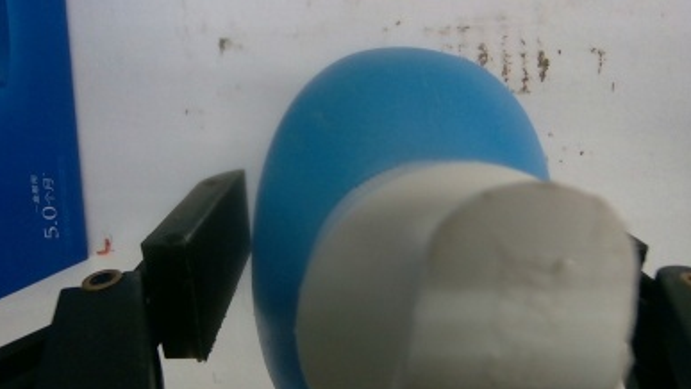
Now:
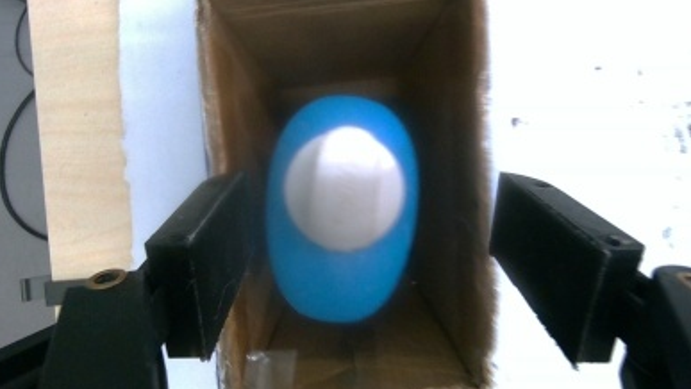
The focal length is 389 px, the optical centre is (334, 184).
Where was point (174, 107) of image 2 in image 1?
out of view
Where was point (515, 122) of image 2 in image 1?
[224, 44]
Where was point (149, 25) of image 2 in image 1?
out of view
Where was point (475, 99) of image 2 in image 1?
out of view
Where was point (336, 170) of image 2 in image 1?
moved
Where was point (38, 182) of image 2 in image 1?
out of view
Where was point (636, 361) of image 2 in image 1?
on the gripper
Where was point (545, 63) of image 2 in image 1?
out of view
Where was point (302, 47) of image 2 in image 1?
out of view
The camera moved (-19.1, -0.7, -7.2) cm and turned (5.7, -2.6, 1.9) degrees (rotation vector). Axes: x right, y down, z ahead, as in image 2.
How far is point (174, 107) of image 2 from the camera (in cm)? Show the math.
Match in image 1: out of view, so can't triangulate
Depth by eye ≈ 30.6 cm
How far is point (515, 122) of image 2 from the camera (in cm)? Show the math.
Match in image 1: (224, 44)
Lens distortion: small
Corrected for the turn = (224, 44) rotated by (-5.7, 2.6, -1.9) degrees = (242, 91)
Disparity in x = 242 - 515 = -273 px
Pixels from centre = 242 - 334 = -92 px
Depth = (focal length × move right - pixels from centre × move ahead) / disparity = (389 × (-19.1) - (-92) × (-7.2)) / (-273) = (-7429.9 - 662.4) / (-273) = -8092.3 / (-273) = 29.6 cm
